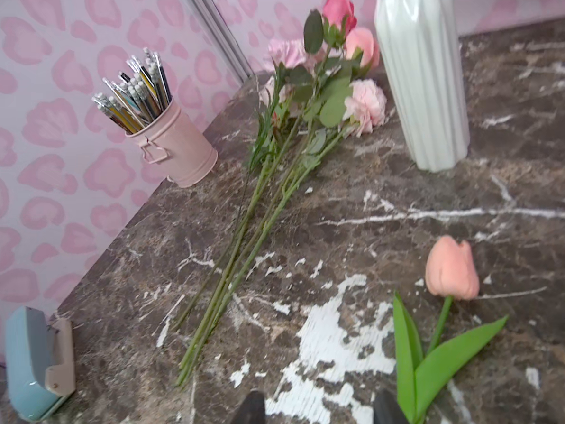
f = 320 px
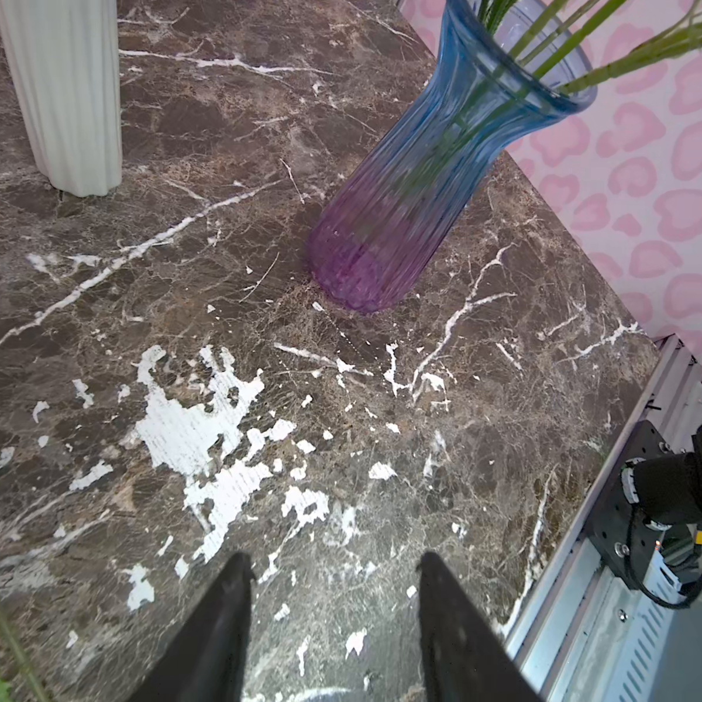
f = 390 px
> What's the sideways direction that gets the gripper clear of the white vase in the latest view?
Right
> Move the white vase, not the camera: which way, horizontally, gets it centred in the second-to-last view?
Left
